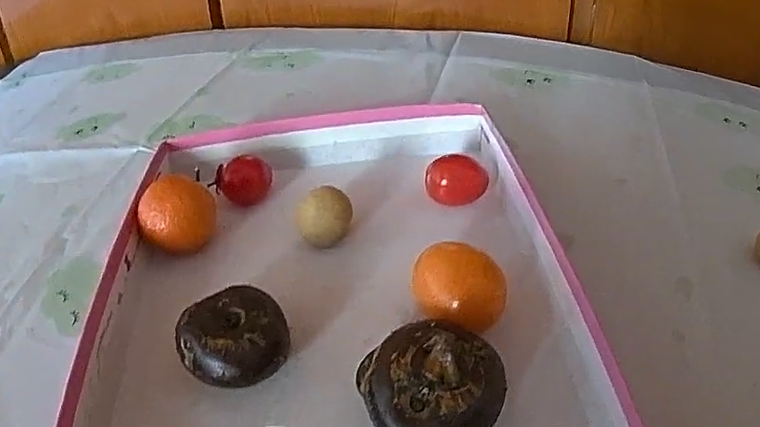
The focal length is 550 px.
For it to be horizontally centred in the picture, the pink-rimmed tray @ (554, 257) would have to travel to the left.
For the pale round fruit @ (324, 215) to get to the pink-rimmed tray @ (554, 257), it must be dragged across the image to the right.
